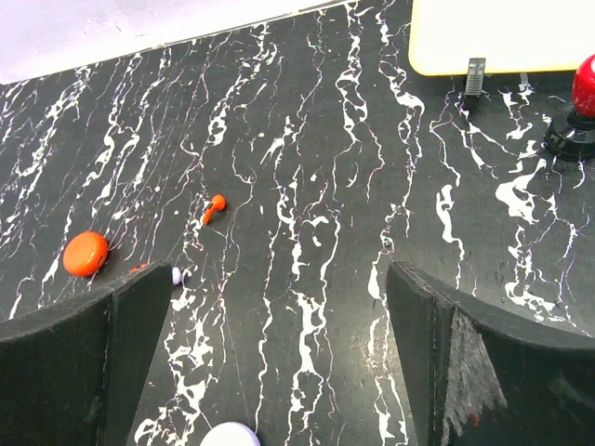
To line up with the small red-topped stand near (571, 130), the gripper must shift right.
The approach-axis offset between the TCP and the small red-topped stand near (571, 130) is 14.2 cm.
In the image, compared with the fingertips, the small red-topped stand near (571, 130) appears higher.
